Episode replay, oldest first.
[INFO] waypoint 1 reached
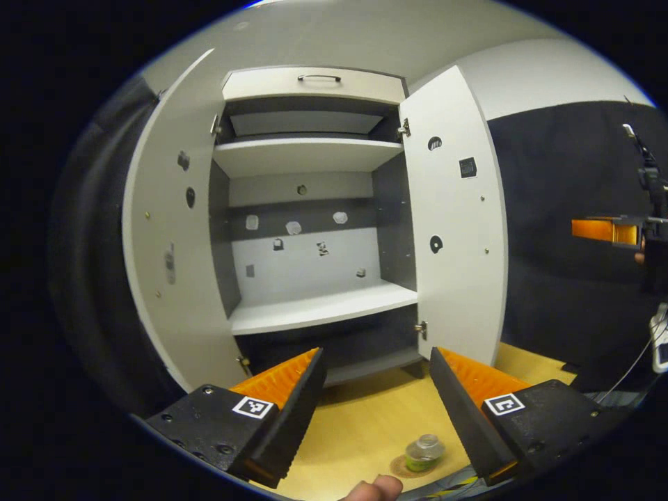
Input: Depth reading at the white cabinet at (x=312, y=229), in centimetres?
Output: The image puts the white cabinet at (x=312, y=229) at a depth of 71.9 cm.
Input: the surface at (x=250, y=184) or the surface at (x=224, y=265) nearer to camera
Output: Between the surface at (x=250, y=184) and the surface at (x=224, y=265), the one that comes first in depth is the surface at (x=224, y=265).
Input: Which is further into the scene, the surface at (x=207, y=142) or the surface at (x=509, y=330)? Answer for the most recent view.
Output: Between the surface at (x=207, y=142) and the surface at (x=509, y=330), the more distant from the lens is the surface at (x=509, y=330).
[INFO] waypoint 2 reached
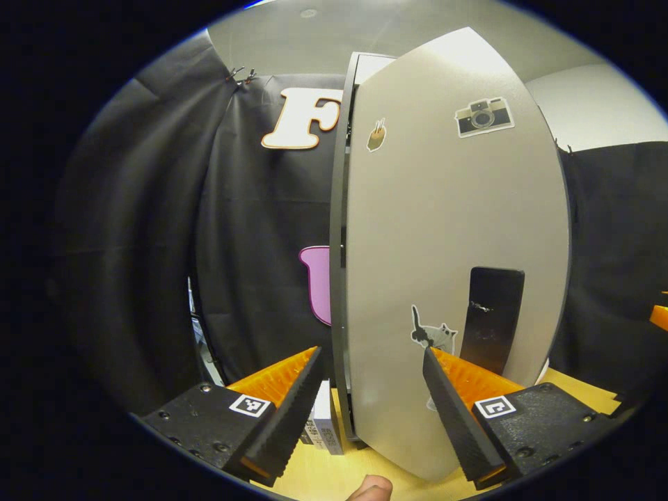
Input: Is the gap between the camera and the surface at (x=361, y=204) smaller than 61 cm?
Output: yes
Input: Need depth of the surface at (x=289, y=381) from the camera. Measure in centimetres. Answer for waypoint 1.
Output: The surface at (x=289, y=381) appears at a camera distance of 9.8 cm.
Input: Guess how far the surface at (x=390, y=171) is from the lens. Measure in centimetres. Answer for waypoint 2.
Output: The depth of the surface at (x=390, y=171) is 20.6 cm.
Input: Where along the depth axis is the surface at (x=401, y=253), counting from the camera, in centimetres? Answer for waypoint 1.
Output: The depth of the surface at (x=401, y=253) is 59.8 cm.
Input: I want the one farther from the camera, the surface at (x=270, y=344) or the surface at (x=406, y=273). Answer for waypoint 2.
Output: Seen from the camera, of the surface at (x=270, y=344) and the surface at (x=406, y=273) the further one is the surface at (x=270, y=344).
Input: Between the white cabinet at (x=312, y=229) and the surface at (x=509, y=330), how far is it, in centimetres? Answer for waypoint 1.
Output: The surface at (x=509, y=330) and the white cabinet at (x=312, y=229) are 105.5 cm apart.
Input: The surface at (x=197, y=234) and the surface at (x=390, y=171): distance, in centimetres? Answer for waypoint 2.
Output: Taking depth into account, the surface at (x=197, y=234) and the surface at (x=390, y=171) are 57.8 cm apart.
